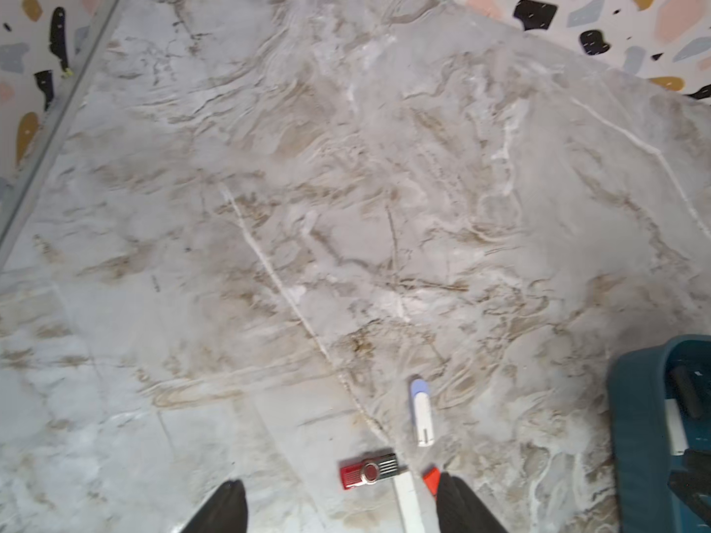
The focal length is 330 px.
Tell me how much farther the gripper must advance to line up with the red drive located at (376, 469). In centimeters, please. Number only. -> 14.4
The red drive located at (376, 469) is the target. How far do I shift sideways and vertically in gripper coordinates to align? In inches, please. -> 1.2 to the right and 6.7 down
